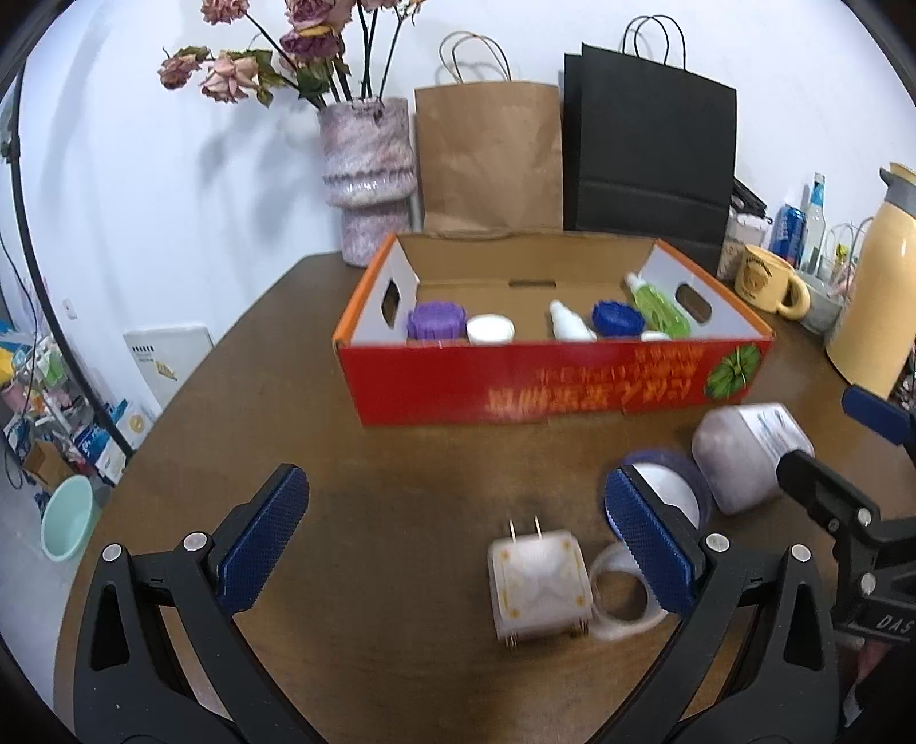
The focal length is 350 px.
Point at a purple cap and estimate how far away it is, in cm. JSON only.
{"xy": [434, 321], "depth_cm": 30.7}
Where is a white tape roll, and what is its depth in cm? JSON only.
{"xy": [615, 559], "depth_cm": 15.1}
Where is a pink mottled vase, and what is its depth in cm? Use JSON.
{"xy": [370, 163], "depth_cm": 38.1}
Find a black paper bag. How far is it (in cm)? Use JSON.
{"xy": [650, 130], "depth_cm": 33.5}
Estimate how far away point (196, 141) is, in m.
0.43
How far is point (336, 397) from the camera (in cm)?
26.5
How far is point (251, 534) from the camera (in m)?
0.07
